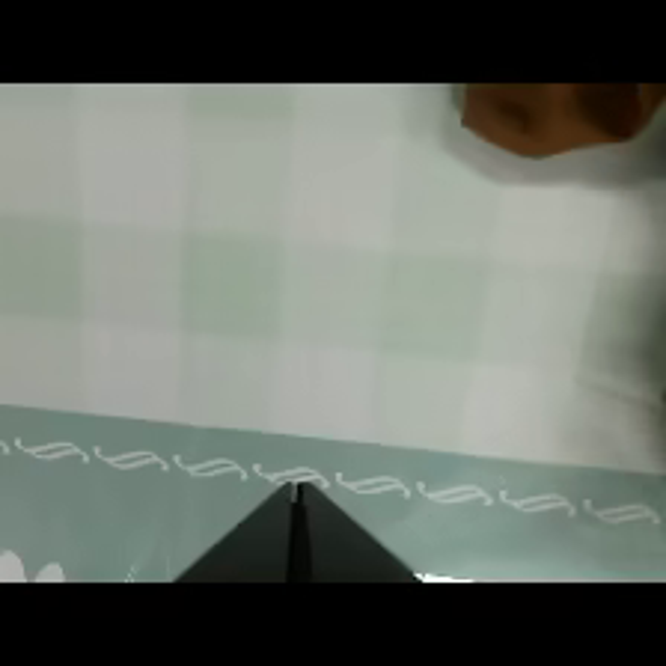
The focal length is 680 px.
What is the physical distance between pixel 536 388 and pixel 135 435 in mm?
175

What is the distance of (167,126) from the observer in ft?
0.85

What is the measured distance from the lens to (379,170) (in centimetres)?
25.8

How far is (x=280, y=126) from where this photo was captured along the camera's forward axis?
0.835ft

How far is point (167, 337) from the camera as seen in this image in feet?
0.94

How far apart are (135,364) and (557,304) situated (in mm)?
176

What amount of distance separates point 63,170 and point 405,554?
224 mm

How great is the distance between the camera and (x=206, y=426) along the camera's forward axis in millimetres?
303

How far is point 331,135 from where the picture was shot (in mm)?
255

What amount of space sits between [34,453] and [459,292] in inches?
7.92

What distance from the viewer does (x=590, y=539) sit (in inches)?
12.20

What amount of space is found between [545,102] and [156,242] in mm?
152

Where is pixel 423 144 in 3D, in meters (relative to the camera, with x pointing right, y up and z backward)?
(0.050, 0.084, -0.254)

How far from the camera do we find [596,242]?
26.3 centimetres

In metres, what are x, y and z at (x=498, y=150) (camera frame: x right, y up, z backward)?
(0.078, 0.082, -0.253)

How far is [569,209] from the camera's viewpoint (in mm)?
260

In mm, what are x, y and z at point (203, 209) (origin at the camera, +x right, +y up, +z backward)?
(-34, 63, -268)

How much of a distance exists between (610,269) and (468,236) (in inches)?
2.25
